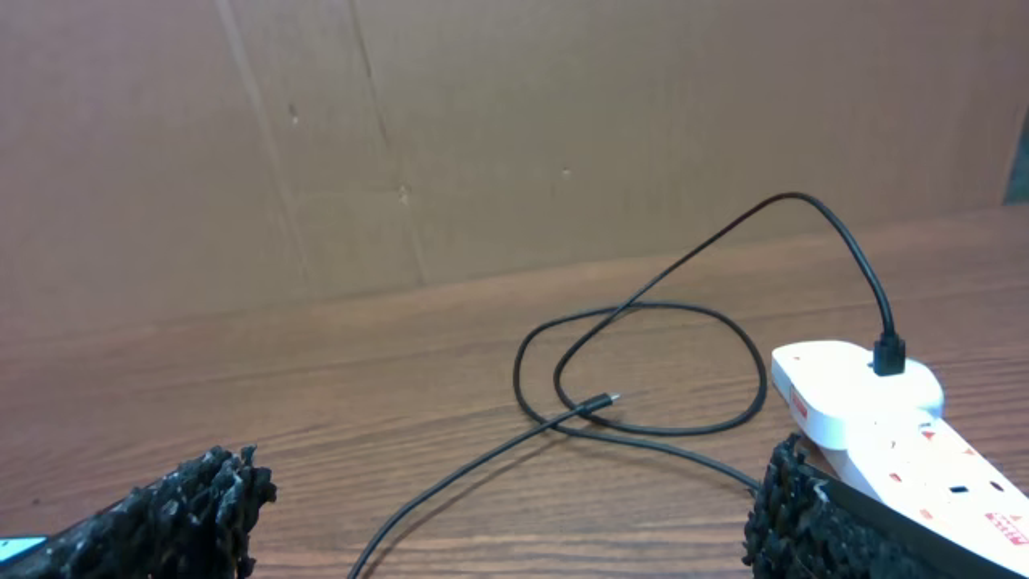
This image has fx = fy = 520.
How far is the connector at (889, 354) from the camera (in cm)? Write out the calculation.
True size ≈ 2.3 cm
Endpoints: (889, 333), (889, 375)
Size in pixels = 375 − 333 = 42 px
Depth = focal length × true size ÷ size in pixels = 520 × 2.3 ÷ 42 = 28.5 cm
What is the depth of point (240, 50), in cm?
55.4
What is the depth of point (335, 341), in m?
0.56
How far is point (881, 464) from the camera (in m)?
0.26
